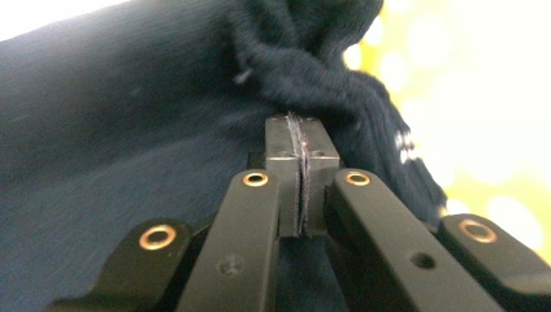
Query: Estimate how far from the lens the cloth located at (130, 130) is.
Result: 13.6 cm
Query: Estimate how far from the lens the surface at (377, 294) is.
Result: 5.8 cm
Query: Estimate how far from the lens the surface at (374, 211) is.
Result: 6.7 cm
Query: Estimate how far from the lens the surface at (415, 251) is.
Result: 5.5 cm
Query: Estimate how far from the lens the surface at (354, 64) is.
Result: 14.0 cm
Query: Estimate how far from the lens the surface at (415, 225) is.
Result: 6.2 cm
